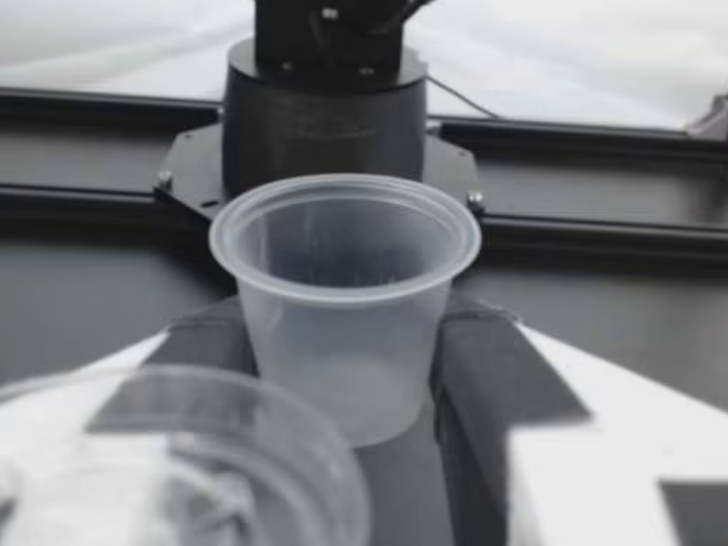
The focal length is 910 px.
How far does point (66, 250) lie from the point of view of this shot?
[a] 51.6 centimetres
[b] 31.9 centimetres
[a]
Is point (511, 177) nearer than 80 centimetres to the camera or not?
[a] Yes
[b] No
[a]
Which of point (42, 263) and point (685, 194) is the camera farther from?
[a] point (42, 263)
[b] point (685, 194)
[b]
